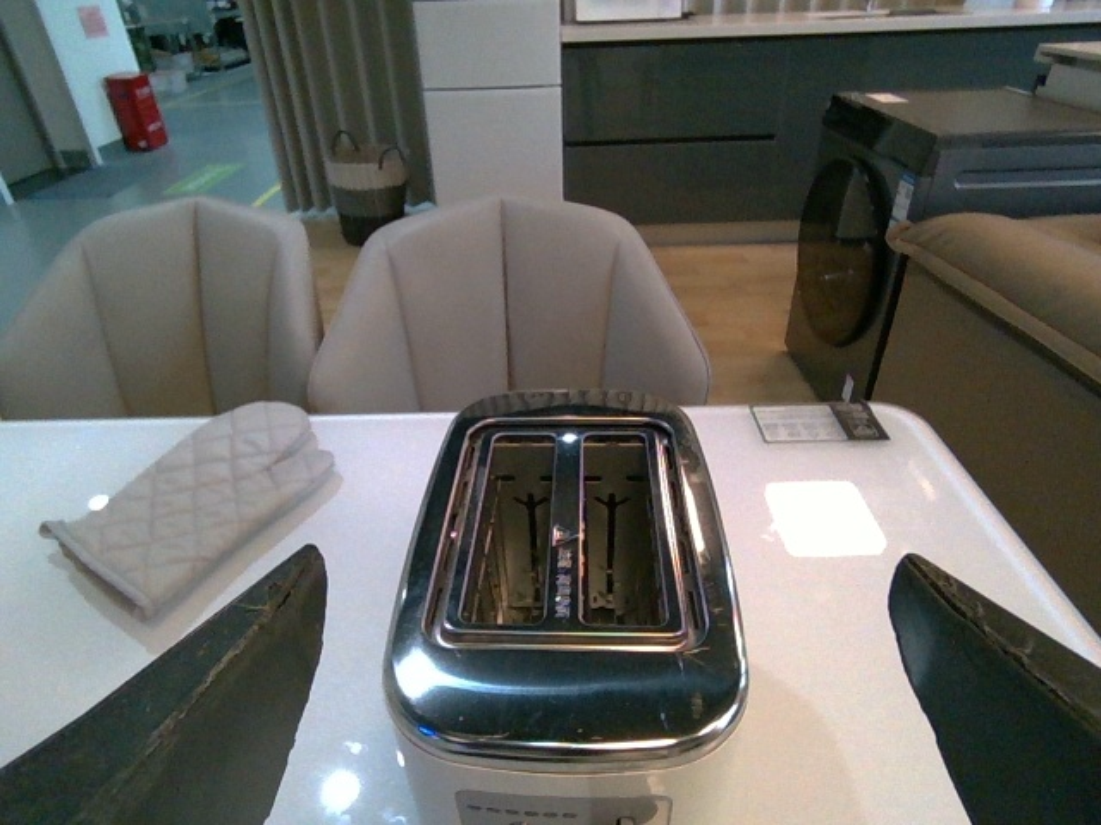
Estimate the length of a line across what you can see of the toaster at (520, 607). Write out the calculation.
Physical span ≈ 15.2 cm
Edge pixels: (394, 607), (737, 607)
Span in the image = 737 − 394 = 343 px
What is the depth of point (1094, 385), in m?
1.111
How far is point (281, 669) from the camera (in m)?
0.085
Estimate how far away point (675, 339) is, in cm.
86.0
